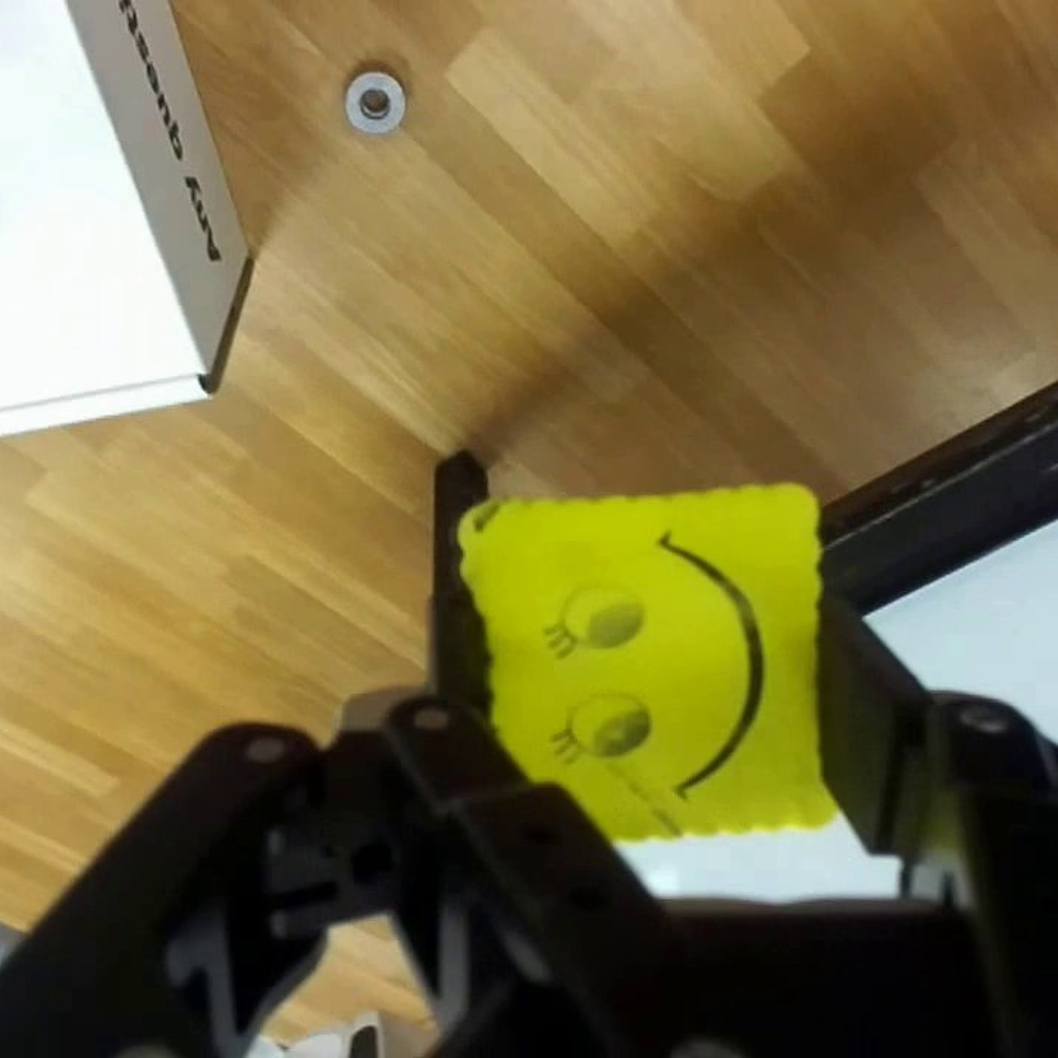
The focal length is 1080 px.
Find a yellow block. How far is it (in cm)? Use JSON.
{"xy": [647, 592], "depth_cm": 15.2}
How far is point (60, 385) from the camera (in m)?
0.41
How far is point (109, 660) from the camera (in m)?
0.66
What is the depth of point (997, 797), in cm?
10.3
